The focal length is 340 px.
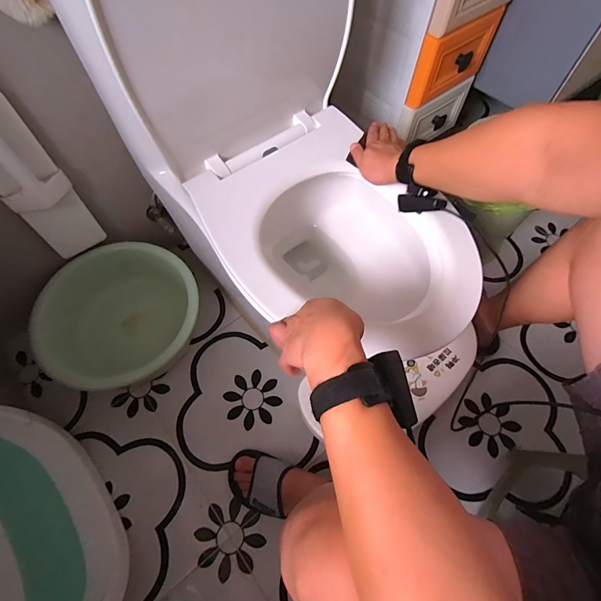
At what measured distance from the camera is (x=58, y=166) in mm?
673

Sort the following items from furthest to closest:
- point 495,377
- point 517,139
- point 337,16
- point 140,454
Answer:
point 495,377 > point 140,454 > point 337,16 > point 517,139

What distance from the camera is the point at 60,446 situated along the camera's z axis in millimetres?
725

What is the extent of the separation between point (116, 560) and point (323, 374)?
0.670 meters

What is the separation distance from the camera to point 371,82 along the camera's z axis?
0.885 m

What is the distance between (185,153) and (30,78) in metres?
0.316

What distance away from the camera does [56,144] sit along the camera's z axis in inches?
25.88

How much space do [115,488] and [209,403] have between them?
0.847ft

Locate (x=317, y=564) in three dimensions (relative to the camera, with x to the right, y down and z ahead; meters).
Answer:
(0.014, 0.205, 0.266)

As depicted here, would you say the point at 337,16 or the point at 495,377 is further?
the point at 495,377

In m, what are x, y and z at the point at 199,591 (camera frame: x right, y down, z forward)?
(-0.199, 0.569, 0.672)

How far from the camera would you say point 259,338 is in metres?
0.907

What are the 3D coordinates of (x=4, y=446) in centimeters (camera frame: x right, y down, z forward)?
(-60.1, 29.6, 69.5)

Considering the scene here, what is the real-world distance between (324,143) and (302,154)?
50mm

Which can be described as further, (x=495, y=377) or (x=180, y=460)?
(x=495, y=377)

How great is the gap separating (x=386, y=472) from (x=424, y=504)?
0.095ft

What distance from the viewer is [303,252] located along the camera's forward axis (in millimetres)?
773

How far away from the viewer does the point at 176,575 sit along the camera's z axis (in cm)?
68.2

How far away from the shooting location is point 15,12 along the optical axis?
45.9 cm

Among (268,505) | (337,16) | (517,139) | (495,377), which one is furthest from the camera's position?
(495,377)

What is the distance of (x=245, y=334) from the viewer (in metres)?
0.914

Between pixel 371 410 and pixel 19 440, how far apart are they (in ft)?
2.535
